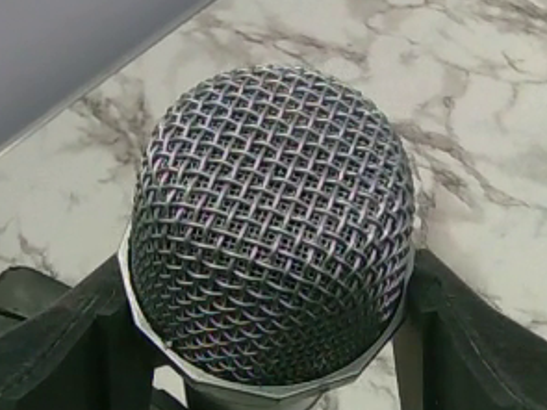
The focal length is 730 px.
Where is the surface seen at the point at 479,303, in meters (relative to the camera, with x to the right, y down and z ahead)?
(0.030, 0.014, 0.107)

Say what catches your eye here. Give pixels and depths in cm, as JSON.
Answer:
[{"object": "microphone", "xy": [269, 225], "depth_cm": 11.0}]

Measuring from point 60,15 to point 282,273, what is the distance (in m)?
0.594

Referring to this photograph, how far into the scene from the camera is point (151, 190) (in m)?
0.116

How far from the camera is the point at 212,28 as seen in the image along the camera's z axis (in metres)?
0.680

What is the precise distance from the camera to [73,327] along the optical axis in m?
0.101

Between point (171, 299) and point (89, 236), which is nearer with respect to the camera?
point (171, 299)

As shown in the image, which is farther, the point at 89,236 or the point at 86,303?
the point at 89,236

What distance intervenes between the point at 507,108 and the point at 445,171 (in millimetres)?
82

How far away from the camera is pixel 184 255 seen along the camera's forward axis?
0.113 meters

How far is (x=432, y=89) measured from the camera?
23.83 inches

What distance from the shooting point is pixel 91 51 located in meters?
0.691

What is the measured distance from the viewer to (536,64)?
1.987 ft

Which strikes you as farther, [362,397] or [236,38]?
[236,38]

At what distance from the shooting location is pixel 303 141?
0.375 feet

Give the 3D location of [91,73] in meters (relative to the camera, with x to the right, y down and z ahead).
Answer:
(-0.175, -0.127, 0.705)
